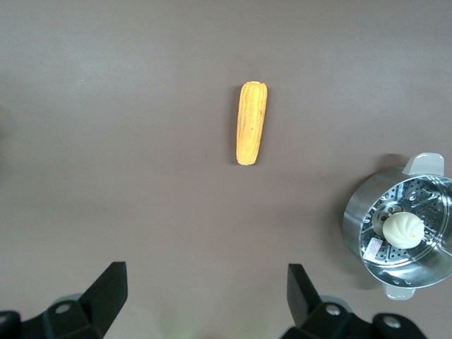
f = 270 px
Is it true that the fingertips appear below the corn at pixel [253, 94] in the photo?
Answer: yes
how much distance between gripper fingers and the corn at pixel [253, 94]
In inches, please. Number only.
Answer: 15.2
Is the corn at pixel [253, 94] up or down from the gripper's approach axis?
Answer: up
